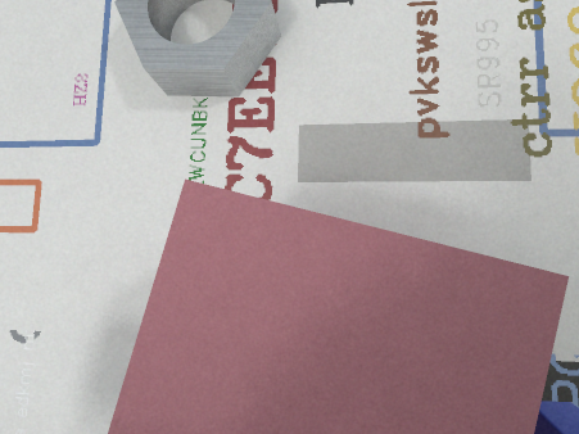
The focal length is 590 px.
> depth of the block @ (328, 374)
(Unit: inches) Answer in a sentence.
From the lens, the block @ (328, 374) is about 3.1 inches away.
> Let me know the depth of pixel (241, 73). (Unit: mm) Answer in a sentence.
The camera is separated from pixel (241, 73) by 139 millimeters.
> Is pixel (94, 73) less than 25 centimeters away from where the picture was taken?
yes
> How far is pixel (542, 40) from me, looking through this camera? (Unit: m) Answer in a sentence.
Pixel (542, 40) lies at roughly 0.139 meters from the camera.
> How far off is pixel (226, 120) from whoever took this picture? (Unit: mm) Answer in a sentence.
The range from the camera to pixel (226, 120) is 145 millimeters.
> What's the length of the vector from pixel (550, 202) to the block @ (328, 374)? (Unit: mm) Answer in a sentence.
Pixel (550, 202) and the block @ (328, 374) sit about 79 millimeters from each other.
